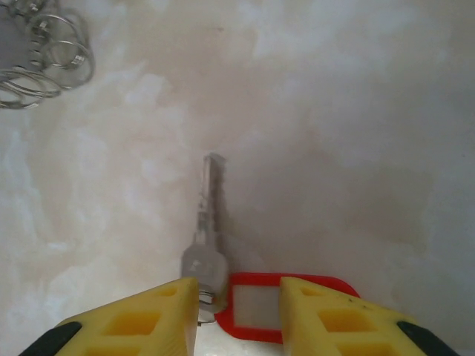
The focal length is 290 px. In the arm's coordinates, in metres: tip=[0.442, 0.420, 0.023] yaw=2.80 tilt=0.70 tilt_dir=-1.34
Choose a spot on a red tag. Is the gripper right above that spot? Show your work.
Red tag: at (264, 279)
Going straight down, the gripper lands at: (247, 286)
Offset right in the image: about 0.006 m
Offset up in the image: about 0.002 m
Image right, in the arm's axes = (cos(yaw), sin(yaw)) = (cos(2.80), sin(2.80)) = (-0.942, 0.335)
Image up, in the arm's axes = (-sin(yaw), cos(yaw)) = (-0.335, -0.942)
Move = offset right * image right + offset up * image up = 0.006 * (-0.942, 0.335) + 0.002 * (-0.335, -0.942) = (-0.006, 0.000) m
New position = tip + move = (0.442, 0.420) + (-0.006, 0.000) = (0.436, 0.420) m
Length of the move = sqrt((-0.006)^2 + 0.000^2) = 0.006 m
Lined up (within 0.02 m)? 0.006 < 0.02, so yes
